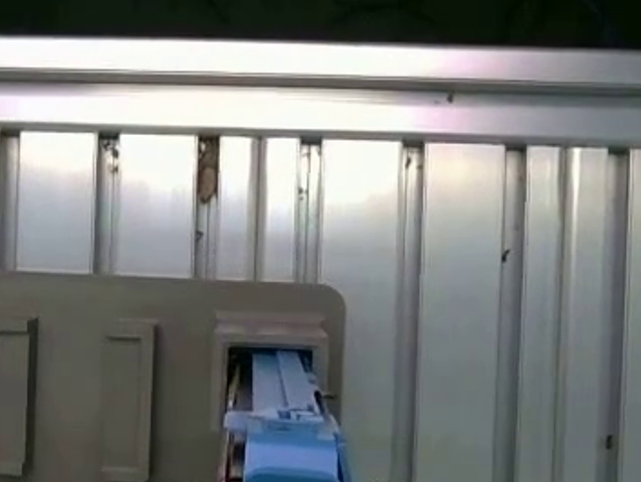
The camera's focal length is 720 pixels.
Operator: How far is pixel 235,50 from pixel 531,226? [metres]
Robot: Around 0.134 m.
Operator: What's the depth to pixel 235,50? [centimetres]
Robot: Around 28.0 cm.
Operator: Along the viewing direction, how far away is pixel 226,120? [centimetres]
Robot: Around 28.1 cm.
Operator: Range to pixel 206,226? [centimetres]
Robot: Around 28.4 cm.
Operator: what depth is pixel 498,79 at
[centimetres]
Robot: Around 28.7 cm.
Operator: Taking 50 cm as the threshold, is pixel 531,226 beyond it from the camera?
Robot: No.
